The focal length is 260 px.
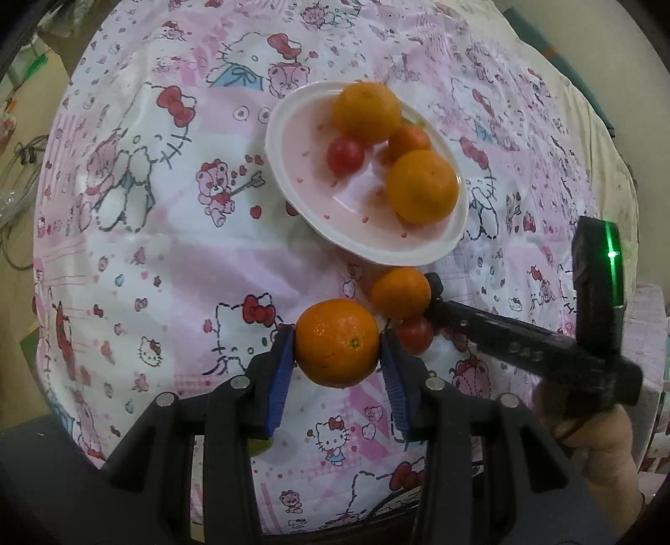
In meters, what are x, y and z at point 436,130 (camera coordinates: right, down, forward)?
(0.111, -0.154, 0.242)

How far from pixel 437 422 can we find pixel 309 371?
6.3 cm

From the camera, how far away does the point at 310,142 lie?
0.21m

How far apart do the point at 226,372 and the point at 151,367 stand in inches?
2.01

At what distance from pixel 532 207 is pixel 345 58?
0.33 metres

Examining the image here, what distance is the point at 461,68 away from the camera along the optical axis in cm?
32.0

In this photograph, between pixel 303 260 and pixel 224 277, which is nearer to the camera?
pixel 224 277

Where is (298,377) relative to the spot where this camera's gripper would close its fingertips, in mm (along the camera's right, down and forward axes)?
(-26, 38, 32)

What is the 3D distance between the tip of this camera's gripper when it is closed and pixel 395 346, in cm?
3.8

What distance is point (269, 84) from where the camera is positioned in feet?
0.65

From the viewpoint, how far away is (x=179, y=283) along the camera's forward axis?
145 millimetres

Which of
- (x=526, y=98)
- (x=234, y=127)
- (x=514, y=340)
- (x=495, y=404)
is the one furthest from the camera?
(x=526, y=98)

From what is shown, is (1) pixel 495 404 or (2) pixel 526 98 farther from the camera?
(2) pixel 526 98

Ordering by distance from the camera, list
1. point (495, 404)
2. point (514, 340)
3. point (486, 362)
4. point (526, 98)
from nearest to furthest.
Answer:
point (495, 404) < point (514, 340) < point (486, 362) < point (526, 98)

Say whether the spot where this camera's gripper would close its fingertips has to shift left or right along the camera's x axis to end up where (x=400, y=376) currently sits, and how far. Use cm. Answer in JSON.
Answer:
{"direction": "right", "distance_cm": 2.3}

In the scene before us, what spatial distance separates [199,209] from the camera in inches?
6.05

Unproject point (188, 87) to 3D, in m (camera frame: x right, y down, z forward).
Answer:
(-0.133, -0.163, 0.160)

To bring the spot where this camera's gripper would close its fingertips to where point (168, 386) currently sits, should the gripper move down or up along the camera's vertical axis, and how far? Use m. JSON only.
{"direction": "down", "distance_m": 0.038}

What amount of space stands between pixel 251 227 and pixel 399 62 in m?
0.30

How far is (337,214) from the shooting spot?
0.20 meters

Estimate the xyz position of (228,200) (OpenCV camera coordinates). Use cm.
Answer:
(-7.6, -4.9, 16.7)

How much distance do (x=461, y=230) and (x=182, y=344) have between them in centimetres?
23.9

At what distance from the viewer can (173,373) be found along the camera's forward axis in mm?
129

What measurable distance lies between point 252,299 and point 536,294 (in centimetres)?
32.0

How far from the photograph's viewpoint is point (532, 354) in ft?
0.34

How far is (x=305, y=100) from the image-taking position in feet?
0.64

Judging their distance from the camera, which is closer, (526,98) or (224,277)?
(224,277)
